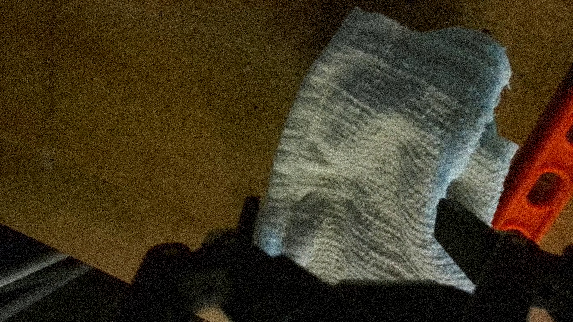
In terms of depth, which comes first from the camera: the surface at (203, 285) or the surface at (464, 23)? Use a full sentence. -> Comparing the surface at (203, 285) and the surface at (464, 23), the smaller distance from the camera belongs to the surface at (203, 285).
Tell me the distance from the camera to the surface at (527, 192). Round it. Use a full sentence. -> Looking through the camera, the surface at (527, 192) is about 30 centimeters away.
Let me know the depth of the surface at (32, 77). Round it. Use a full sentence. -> The z-distance from the camera to the surface at (32, 77) is 42 centimeters.
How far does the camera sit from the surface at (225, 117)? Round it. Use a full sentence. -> From the viewpoint of this photo, the surface at (225, 117) is 37 centimeters away.
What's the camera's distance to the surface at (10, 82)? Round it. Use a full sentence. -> In camera coordinates, the surface at (10, 82) has a depth of 43 centimeters.
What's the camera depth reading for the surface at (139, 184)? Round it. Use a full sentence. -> Relative to the camera, the surface at (139, 184) sits at a depth of 43 centimeters.
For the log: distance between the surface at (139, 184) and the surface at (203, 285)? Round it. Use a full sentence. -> distance from the surface at (139, 184) to the surface at (203, 285) is roughly 36 centimeters
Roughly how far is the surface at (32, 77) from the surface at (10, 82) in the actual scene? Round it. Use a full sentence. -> Measured point to point, the surface at (32, 77) and the surface at (10, 82) are 4 centimeters apart.
